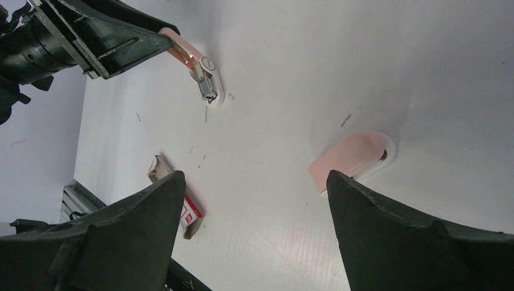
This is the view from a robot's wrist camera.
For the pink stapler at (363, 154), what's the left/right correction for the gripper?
70 mm to the right.
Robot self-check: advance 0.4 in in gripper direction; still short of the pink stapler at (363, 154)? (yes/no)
Yes.
